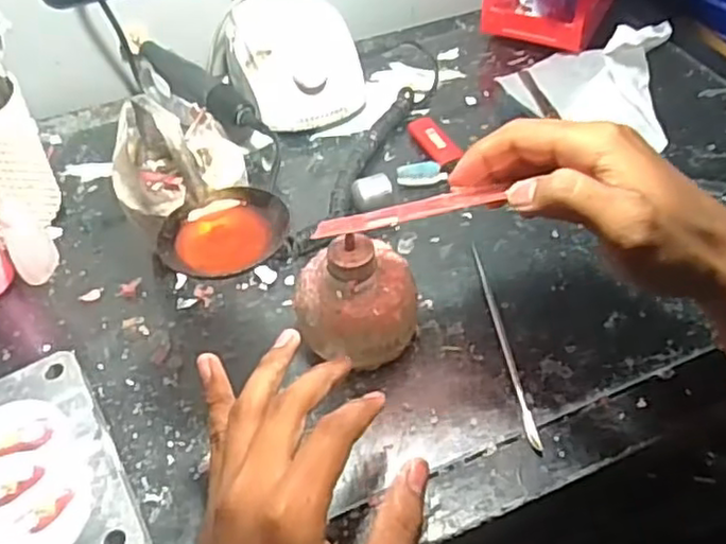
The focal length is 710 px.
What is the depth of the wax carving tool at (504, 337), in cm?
45.9
